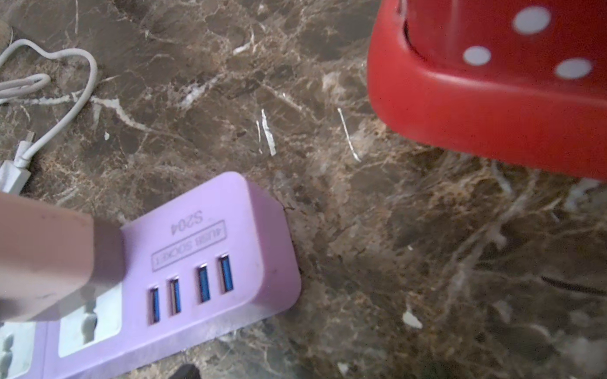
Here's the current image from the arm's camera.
the surface at (162,28) to the surface at (168,61) dist = 2.9 cm.
the surface at (571,178) to the surface at (33,211) dist = 18.1 cm.
the surface at (320,158) to the surface at (194,109) dist = 8.6 cm.
range to the surface at (571,178) = 10.0 cm.
the surface at (545,209) depth = 9.9 cm.
which nearer the surface at (33,211) or the surface at (168,61) = The surface at (33,211).
